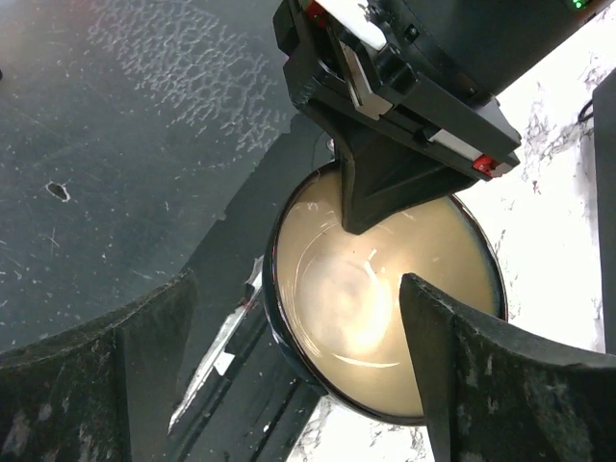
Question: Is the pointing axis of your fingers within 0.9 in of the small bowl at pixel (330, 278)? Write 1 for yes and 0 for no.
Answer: 0

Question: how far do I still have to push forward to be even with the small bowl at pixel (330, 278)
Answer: 32 mm

